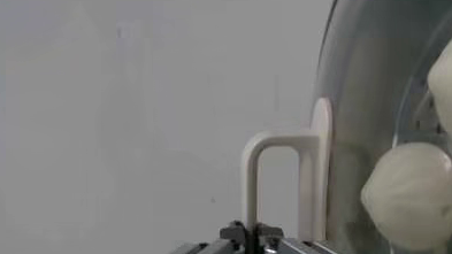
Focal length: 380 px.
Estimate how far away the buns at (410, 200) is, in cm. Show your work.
Physical size: about 7.6 cm
Endpoints: (410, 143), (410, 251)
Size in pixels = 251 - 143 = 108 px
Depth = focal length * physical size / size in pixels = 380 * 7.6 / 108 = 26.7 cm
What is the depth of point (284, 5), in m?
0.501
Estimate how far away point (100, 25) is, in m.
0.501
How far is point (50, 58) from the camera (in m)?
0.505
